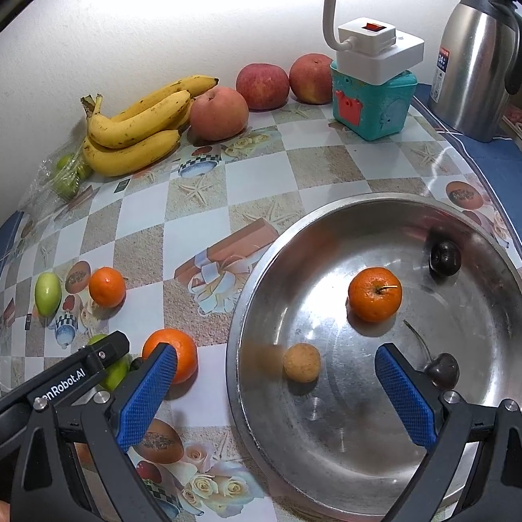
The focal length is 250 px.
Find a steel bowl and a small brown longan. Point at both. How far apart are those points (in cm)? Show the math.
Steel bowl: at (334, 437), depth ≈ 13.8 cm
Small brown longan: at (303, 365), depth ≈ 14.0 cm
Gap across the image ≈ 6.2 cm
Depth gap = 14.0 − 13.8 = 0.2 cm
Distance = √(gap across the image² + depth gap²) = √(6.2² + 0.2²) = 6.2 cm
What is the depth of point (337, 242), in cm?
18.0
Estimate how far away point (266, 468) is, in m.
0.110
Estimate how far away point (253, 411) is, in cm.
12.9
